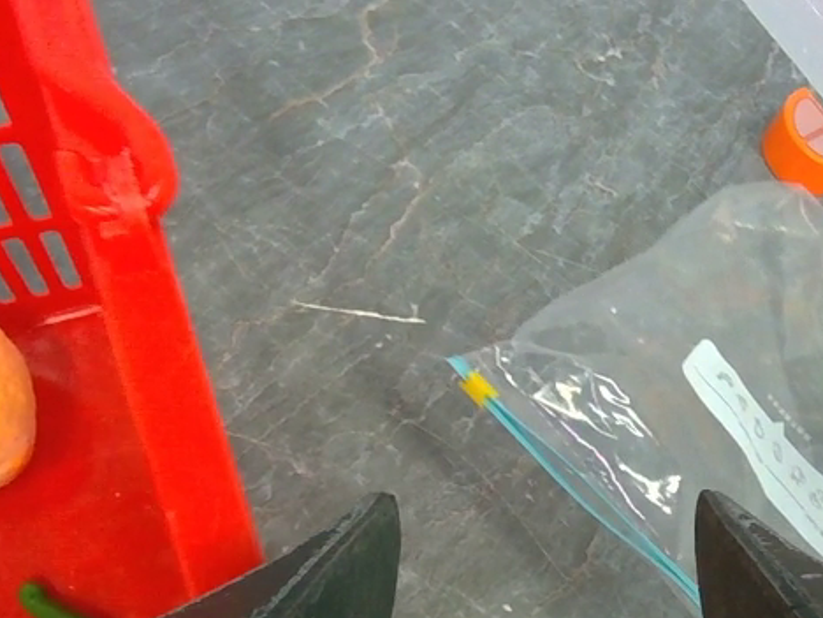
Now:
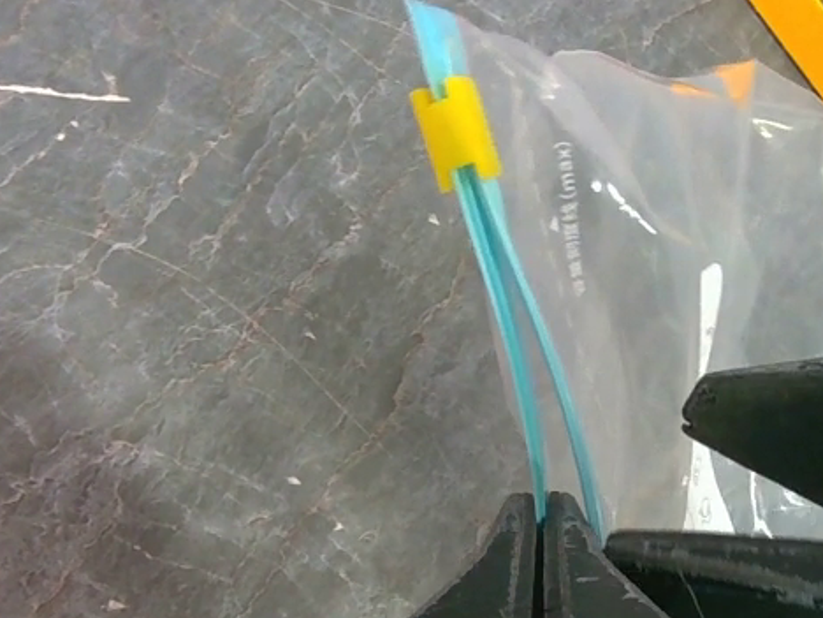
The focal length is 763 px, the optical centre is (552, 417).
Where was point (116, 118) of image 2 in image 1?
[415, 334]
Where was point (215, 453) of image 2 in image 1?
[453, 579]
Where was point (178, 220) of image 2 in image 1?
[447, 406]
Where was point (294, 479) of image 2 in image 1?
[507, 607]
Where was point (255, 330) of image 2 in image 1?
[491, 490]
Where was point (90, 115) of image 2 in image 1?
[399, 331]
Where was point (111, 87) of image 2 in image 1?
[414, 312]
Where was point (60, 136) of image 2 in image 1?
[379, 344]
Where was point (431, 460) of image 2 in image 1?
[611, 604]
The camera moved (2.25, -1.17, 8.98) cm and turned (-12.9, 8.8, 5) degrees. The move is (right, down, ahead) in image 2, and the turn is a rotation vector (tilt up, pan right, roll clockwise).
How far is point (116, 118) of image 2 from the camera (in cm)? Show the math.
Match in image 1: (415, 334)
Lens distortion: small
Corrected for the turn = (415, 334) rotated by (12.9, -8.8, -5) degrees = (263, 164)
Shift in x = 263 - 116 = 147 px
Pixels from centre = 263 - 552 = -289 px
Depth = (focal length * move right - pixels from centre * move ahead) / shift = (763 * 2.25 - (-289) * 8.98) / 147 = (1716.75 - (-2595.22)) / 147 = 4311.97 / 147 = 29.3 cm
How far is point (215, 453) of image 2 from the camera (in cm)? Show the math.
Match in image 1: (453, 579)
Lens distortion: small
Corrected for the turn = (453, 579) rotated by (12.9, -8.8, -5) degrees = (341, 420)
Shift in x = 341 - 215 = 126 px
Pixels from centre = 341 - 552 = -211 px
Depth = (focal length * move right - pixels from centre * move ahead) / shift = (763 * 2.25 - (-211) * 8.98) / 126 = (1716.75 - (-1894.78)) / 126 = 3611.53 / 126 = 28.7 cm
